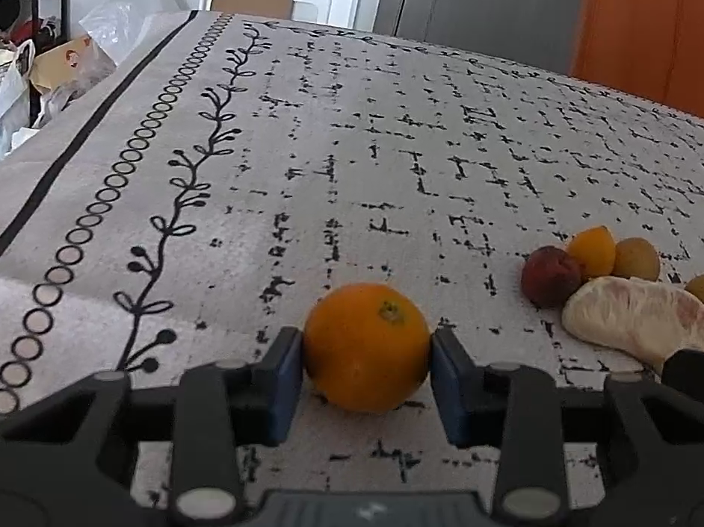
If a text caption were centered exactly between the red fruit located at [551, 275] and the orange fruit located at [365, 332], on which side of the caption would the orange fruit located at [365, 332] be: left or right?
Left.
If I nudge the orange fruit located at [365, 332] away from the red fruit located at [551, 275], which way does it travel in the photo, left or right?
Left.
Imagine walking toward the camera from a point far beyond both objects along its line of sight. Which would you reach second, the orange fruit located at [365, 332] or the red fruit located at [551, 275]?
The orange fruit.
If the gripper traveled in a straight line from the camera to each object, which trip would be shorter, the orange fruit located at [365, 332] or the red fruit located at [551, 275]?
The orange fruit.
